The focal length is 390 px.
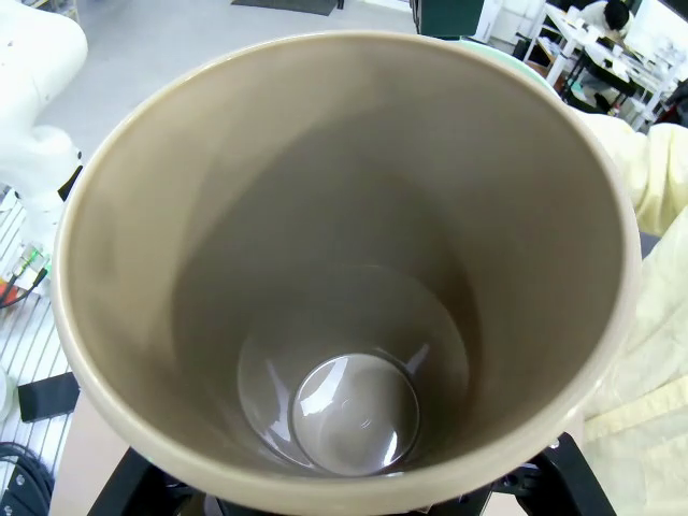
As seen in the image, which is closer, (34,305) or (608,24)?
(34,305)

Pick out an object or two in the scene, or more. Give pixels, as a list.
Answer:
- tumbler [344,269]

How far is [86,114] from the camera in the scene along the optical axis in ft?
5.965

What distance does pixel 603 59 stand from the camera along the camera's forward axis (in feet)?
5.821

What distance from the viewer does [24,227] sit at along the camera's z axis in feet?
1.623

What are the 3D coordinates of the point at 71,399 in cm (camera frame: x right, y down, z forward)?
(-40.6, 19.4, 45.2)

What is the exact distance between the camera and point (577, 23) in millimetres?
2037

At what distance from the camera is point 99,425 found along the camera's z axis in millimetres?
334

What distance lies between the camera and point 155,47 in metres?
2.266

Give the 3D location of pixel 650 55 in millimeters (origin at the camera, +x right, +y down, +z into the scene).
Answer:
(1976, -1379, 1661)

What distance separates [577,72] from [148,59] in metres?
2.847

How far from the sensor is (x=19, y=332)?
1.600 ft

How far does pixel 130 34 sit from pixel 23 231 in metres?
2.831

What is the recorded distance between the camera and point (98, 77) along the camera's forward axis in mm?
2014

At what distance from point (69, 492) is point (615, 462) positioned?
0.649m

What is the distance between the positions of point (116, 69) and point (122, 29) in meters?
0.754

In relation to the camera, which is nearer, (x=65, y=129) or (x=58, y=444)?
(x=58, y=444)

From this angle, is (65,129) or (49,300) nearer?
(49,300)
